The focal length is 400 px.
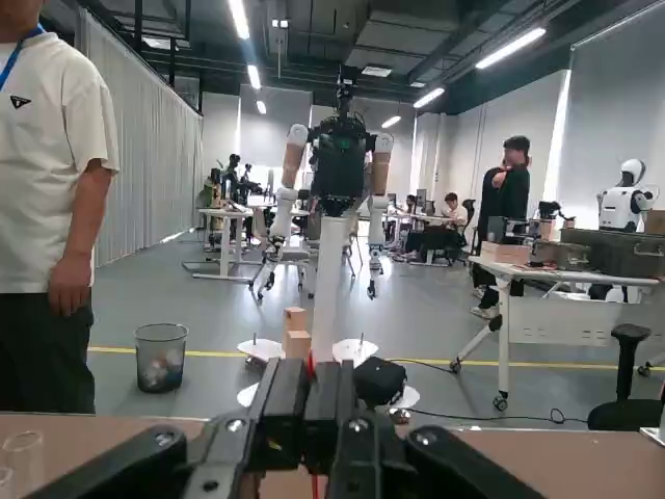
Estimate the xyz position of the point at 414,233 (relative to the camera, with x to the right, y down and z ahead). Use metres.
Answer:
(1.302, -0.338, 6.701)

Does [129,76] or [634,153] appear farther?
[129,76]

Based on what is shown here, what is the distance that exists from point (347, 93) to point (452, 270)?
187.68 inches

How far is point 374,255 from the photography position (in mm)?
2073

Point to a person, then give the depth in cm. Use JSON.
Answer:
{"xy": [41, 187], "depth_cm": 95.1}

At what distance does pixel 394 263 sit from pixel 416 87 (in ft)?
10.264

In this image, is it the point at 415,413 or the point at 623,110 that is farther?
the point at 623,110

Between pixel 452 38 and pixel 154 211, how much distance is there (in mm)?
5089

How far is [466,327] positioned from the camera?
135.61 inches

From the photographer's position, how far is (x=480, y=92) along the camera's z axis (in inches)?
276.32

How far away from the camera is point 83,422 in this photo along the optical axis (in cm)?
44.8

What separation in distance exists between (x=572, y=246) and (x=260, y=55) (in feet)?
21.241

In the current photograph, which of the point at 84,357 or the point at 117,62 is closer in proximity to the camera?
the point at 84,357

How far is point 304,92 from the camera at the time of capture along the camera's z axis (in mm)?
7073

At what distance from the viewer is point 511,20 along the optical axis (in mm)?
5113

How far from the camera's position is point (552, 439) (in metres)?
0.502

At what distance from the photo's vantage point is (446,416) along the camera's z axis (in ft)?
6.499

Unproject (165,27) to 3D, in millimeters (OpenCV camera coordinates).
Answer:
(-2621, -3489, 6141)
